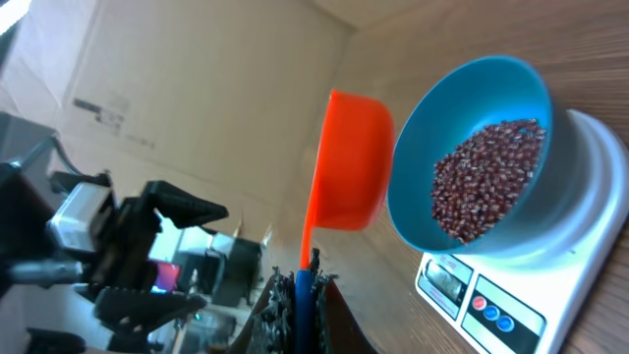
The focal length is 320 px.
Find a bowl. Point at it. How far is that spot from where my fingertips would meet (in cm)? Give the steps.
Where the fingertips would meet: at (311, 292), depth ≈ 9.5 cm
Bowl: at (492, 91), depth ≈ 29.0 cm
Ahead = object depth - fingertip depth = 29.0 - 9.5 = 19.5 cm
Right of the fingertips ≈ 16.6 cm
Down from the fingertips ≈ -11.1 cm
Distance = √(ahead² + right² + down²) = √(19.5² + 16.6² + (-11.1)²) = 27.9 cm
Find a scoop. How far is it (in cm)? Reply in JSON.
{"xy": [355, 157], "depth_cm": 13.4}
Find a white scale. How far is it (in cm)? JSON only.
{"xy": [507, 295], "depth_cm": 26.6}
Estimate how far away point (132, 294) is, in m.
0.262
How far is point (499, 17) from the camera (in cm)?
41.7
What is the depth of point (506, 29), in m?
0.396
